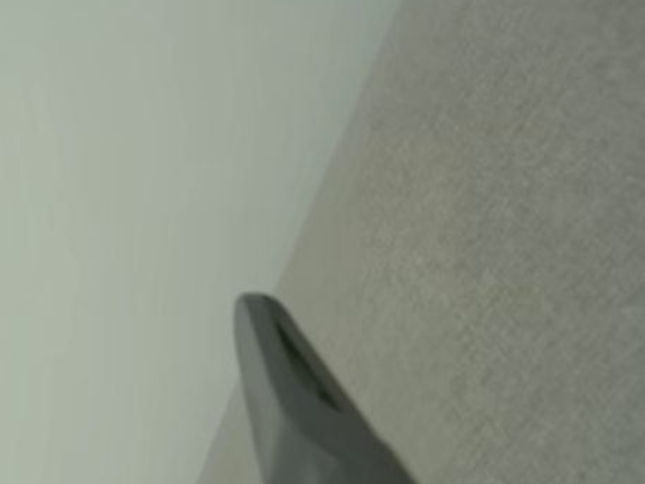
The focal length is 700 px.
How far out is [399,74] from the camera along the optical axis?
37.9 centimetres

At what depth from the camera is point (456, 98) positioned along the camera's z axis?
0.318m

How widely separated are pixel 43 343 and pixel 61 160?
228 millimetres

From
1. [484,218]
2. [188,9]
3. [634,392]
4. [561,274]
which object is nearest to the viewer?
[634,392]

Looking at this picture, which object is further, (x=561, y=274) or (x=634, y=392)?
(x=561, y=274)

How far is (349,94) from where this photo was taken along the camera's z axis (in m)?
0.640

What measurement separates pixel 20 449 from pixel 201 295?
32.8cm

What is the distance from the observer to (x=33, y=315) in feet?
2.280

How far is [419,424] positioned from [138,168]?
1.389 feet

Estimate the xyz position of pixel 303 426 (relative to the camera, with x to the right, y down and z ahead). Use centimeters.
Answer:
(-0.2, 2.1, 8.3)

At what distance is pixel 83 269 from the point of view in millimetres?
678

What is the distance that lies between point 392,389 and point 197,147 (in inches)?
15.04

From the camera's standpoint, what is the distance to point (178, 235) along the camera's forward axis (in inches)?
26.75

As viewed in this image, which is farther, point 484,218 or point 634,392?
point 484,218

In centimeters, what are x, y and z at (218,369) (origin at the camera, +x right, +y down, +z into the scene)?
(-11.2, 14.3, 78.4)

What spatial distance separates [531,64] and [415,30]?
11.2 centimetres

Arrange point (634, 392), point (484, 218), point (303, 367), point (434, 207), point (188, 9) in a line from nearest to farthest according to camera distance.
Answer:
point (303, 367) < point (634, 392) < point (484, 218) < point (434, 207) < point (188, 9)

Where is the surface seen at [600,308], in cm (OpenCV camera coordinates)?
(7.3, 1.9, 22.3)

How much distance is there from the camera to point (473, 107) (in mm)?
304

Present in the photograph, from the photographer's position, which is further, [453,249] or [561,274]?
[453,249]

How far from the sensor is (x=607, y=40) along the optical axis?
0.804 ft

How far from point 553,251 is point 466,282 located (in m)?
0.042

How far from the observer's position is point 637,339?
8.30 inches
